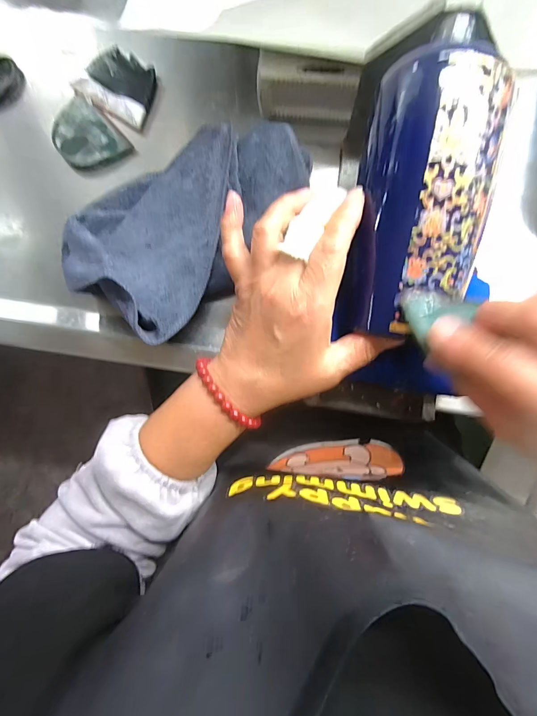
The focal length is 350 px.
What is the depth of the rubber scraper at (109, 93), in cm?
35.4
